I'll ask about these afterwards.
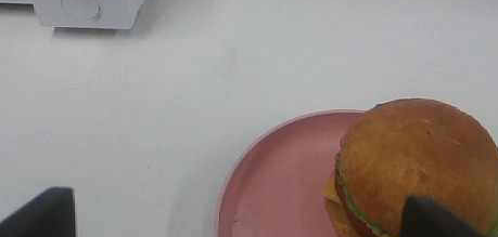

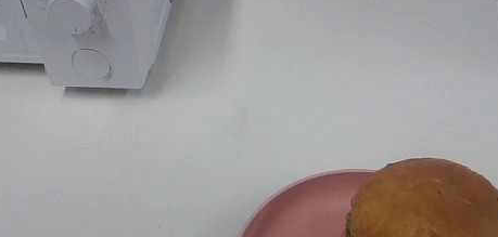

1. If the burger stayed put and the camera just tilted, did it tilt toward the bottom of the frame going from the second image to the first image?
Yes.
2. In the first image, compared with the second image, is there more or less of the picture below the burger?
More.
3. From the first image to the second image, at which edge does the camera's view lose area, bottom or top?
Bottom.
